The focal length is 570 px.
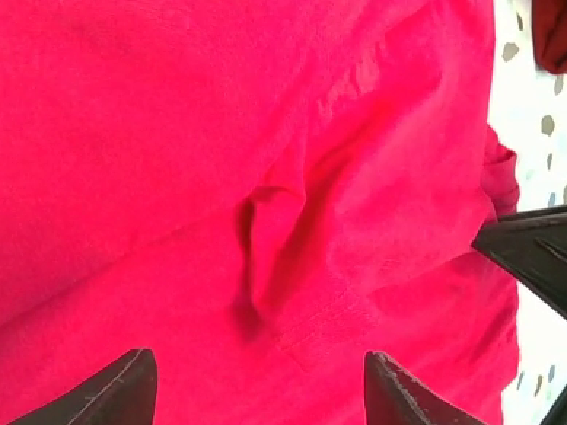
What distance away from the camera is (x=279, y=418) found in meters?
0.261

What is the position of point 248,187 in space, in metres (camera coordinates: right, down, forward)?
(-0.014, -0.010, 0.230)

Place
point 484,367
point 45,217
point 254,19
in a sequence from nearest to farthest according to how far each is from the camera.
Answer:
point 45,217 < point 254,19 < point 484,367

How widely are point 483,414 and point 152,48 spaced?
1.058 feet

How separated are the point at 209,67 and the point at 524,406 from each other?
370mm

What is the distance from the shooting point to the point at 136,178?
0.670ft

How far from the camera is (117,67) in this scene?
0.197 metres

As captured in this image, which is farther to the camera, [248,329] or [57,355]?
[248,329]

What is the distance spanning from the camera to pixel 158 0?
8.06 inches

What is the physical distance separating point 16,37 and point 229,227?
0.100 m

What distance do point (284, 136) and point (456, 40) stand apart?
0.127 m

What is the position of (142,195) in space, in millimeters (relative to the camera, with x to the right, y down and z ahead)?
(-51, -6, 206)

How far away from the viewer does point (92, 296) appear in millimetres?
199

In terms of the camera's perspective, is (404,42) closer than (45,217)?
No

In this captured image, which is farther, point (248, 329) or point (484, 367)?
point (484, 367)

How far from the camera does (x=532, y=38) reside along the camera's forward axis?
390 millimetres

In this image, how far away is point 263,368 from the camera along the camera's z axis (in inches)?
9.91

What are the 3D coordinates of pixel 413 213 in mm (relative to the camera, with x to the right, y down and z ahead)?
(65, 1, 286)

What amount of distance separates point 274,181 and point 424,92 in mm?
104

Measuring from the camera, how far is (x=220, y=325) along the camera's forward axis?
0.235 m

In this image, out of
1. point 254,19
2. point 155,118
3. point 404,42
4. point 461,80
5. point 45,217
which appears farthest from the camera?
point 461,80

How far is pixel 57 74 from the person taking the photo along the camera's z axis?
0.185 meters

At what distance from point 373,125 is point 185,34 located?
9.9cm
